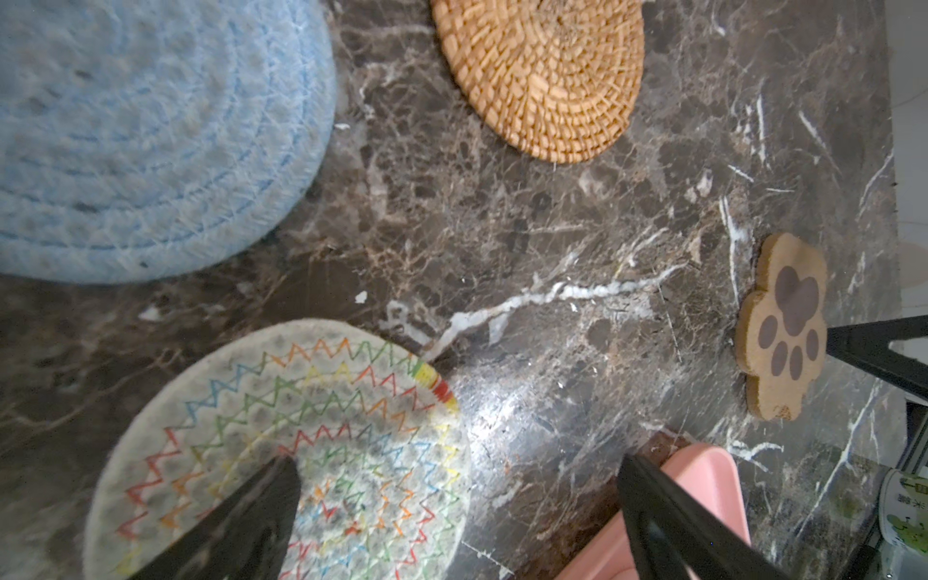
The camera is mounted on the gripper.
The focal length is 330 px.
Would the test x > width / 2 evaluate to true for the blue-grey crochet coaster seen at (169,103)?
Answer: no
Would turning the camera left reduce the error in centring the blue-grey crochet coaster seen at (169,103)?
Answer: yes
